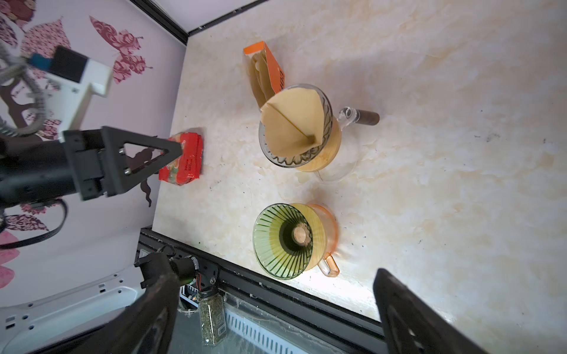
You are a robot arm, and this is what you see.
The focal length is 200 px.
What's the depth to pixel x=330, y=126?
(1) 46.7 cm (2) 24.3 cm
(2)
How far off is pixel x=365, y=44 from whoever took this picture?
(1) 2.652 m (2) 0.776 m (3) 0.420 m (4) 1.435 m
(3)
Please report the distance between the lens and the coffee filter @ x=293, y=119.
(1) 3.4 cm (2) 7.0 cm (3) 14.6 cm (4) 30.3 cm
(4)
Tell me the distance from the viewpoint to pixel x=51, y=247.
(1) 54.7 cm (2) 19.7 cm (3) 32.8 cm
(1)
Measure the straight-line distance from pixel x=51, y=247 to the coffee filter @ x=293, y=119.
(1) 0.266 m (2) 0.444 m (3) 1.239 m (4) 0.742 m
(4)
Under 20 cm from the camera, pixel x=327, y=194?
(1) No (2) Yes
(1)
